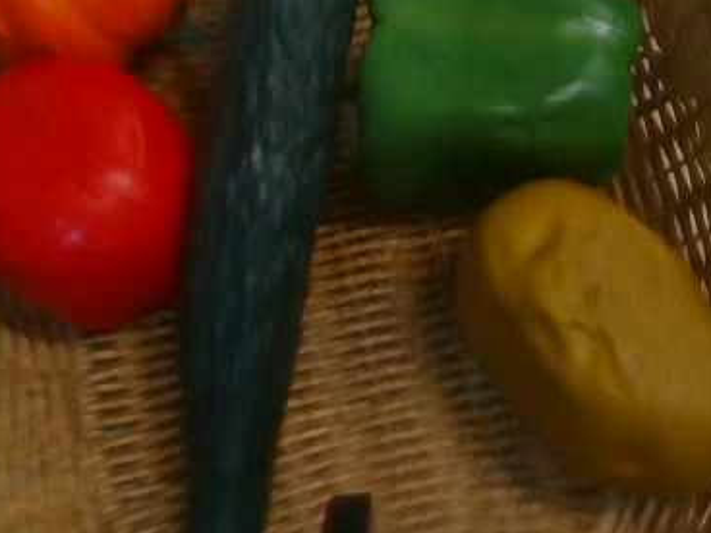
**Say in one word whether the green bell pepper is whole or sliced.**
Whole

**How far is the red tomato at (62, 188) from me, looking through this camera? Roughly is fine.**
13 inches

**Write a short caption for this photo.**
Assorted vegetables on woven burlap

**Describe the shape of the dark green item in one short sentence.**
It is long, narrow and roughly cylindrical.

